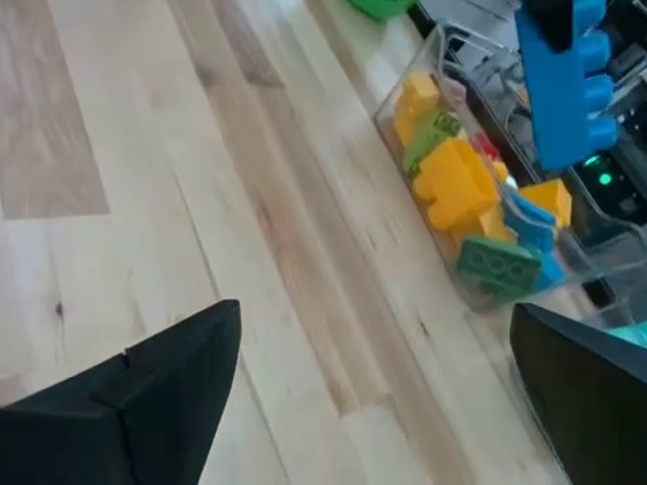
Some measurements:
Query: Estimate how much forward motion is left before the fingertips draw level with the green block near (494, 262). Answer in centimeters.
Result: 23.5 centimeters
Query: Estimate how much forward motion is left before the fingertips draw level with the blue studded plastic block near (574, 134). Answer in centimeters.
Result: 25.6 centimeters
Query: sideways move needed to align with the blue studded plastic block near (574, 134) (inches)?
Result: right: 7.0 inches
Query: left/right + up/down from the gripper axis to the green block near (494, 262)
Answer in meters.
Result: right: 0.118 meters, down: 0.084 meters
